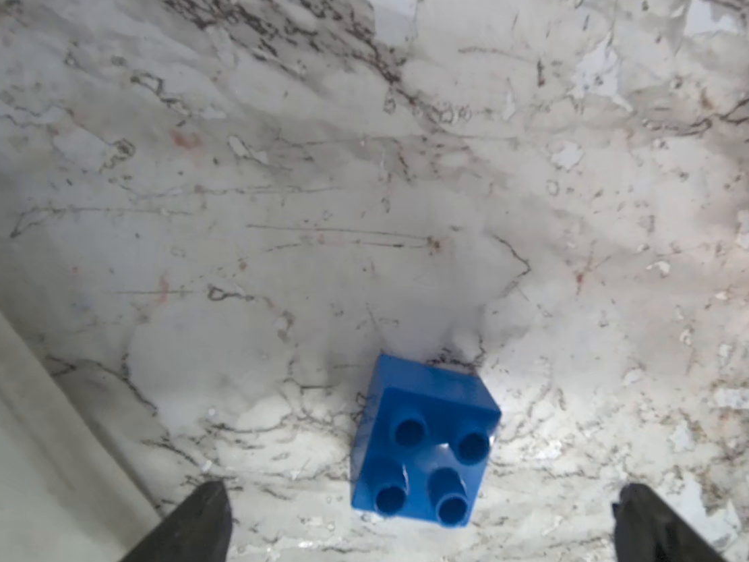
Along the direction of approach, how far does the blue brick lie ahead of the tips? 1.6 cm
